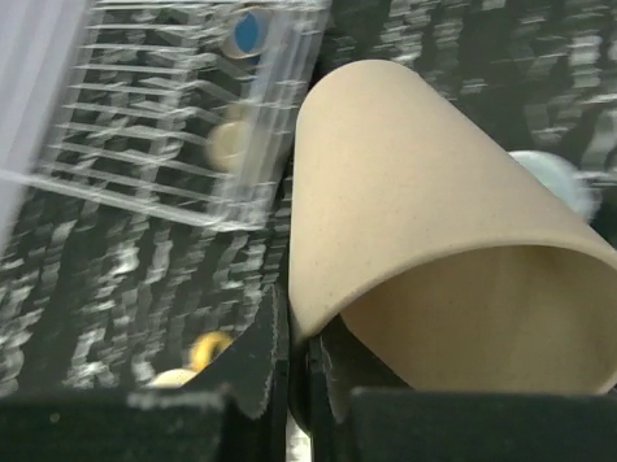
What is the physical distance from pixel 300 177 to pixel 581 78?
1.395 feet

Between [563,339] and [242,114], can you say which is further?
[242,114]

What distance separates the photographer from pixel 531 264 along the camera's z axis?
152 mm

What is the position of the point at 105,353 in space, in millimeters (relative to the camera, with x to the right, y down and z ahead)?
(-250, 151, 622)

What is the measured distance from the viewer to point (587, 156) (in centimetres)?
45.7

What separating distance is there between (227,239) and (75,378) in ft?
0.883

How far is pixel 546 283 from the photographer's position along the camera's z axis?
0.145m

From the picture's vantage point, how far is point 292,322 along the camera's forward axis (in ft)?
0.371

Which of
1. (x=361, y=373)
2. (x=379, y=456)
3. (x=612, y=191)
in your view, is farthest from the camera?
(x=612, y=191)

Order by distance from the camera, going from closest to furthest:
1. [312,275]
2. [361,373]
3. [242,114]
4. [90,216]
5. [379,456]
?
1. [379,456]
2. [361,373]
3. [312,275]
4. [242,114]
5. [90,216]

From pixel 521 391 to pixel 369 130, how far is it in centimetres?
8.3

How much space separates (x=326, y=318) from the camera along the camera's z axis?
0.103 m

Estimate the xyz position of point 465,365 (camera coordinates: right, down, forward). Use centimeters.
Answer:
(4.7, 4.0, 15.3)

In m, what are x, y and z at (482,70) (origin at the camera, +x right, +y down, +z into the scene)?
(0.176, -0.162, 0.512)

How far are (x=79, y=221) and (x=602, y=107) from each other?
0.628m

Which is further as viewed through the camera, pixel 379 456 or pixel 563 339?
pixel 563 339

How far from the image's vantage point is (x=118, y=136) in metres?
0.688

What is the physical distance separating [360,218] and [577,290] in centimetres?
6.5

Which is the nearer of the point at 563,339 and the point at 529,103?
the point at 563,339

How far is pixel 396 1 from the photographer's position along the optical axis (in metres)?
0.567

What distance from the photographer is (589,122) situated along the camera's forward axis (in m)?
0.463

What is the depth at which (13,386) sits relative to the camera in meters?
0.672

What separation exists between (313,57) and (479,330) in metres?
0.497
